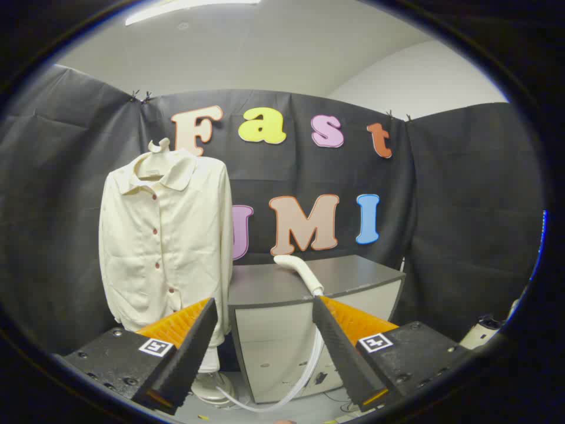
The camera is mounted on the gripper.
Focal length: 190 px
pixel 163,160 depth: 0.43 metres
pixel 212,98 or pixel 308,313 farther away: Pixel 212,98
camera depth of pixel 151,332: 0.07 metres
